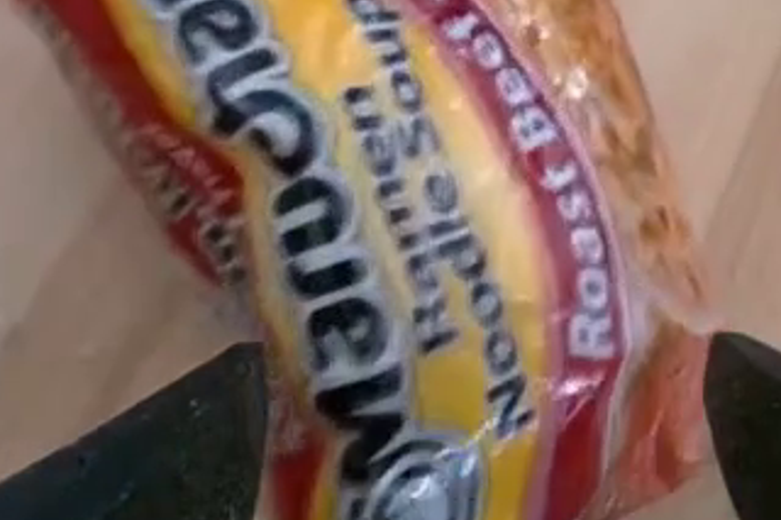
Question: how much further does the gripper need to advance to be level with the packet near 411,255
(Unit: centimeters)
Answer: 0.6 centimeters more.

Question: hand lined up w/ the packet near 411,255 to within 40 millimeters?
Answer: Yes

